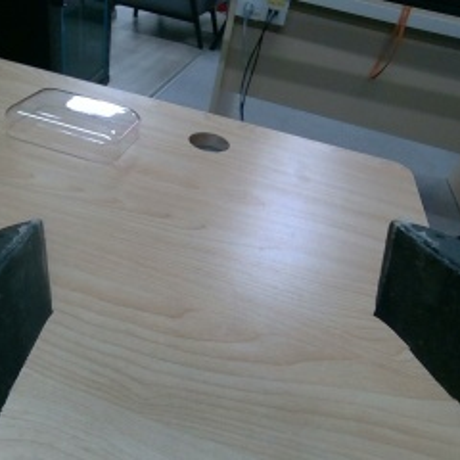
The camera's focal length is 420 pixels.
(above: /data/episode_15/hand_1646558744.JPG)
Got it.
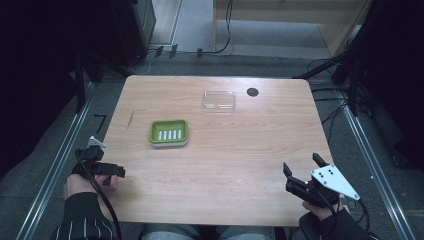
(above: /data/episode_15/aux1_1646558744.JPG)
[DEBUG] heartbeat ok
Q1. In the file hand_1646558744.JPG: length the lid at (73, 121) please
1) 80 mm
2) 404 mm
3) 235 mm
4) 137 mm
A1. 4)

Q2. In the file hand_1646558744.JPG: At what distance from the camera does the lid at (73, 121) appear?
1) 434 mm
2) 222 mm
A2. 1)

